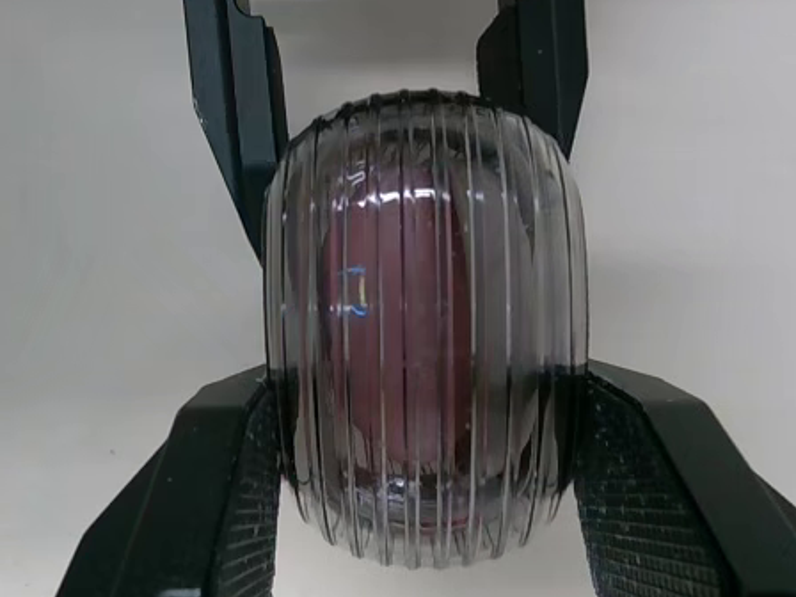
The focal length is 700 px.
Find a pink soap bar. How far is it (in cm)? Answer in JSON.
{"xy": [397, 333], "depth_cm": 8.1}
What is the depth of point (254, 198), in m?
0.111
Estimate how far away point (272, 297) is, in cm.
9.2
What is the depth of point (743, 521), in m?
0.062
